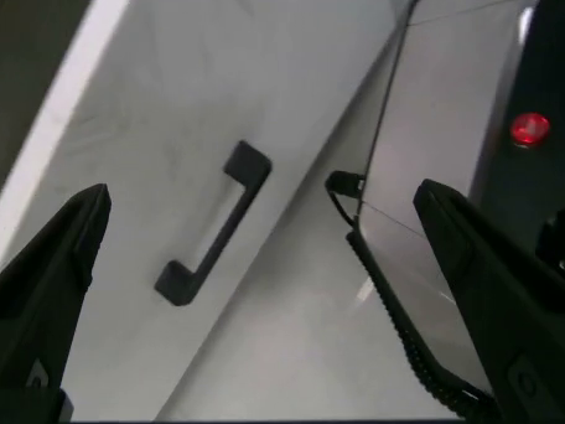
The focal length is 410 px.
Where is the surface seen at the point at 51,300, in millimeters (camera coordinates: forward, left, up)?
(82, 50, -19)

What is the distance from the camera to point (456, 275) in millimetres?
112

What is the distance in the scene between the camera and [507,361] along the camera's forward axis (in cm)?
9.2

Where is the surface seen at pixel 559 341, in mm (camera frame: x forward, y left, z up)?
(78, -49, -23)

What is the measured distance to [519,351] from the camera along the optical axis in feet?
0.288

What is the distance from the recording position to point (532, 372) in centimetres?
8.4

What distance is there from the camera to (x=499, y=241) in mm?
104

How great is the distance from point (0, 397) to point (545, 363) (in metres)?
0.096

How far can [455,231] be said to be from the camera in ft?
0.367

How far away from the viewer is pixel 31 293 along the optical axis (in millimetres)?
83

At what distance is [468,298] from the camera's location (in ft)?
0.352

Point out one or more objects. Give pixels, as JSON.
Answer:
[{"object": "drawer handle", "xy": [231, 226]}]
